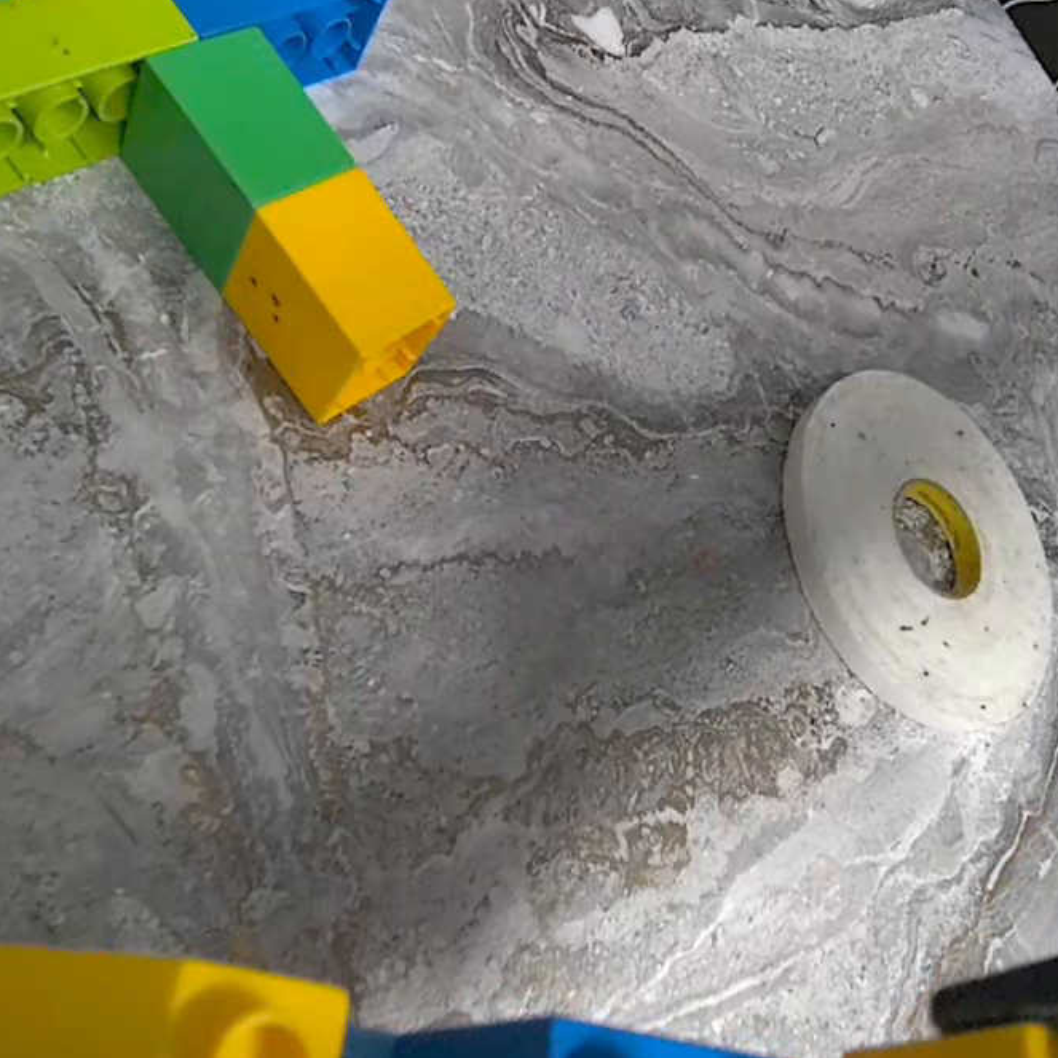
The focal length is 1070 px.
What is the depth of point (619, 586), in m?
0.298
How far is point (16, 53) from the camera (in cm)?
21.8
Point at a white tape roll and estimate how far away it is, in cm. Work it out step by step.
Pixel: (945, 653)
Opposite edges: (857, 373), (975, 726)
Size in the image = sqrt((975 - 857)^2 + (726 - 373)^2) = 372 px
Actual size ≈ 11.9 cm
Depth = focal length * actual size / size in the image = 1070 * 11.9 / 372 = 34.2 cm
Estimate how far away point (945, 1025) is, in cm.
13.5
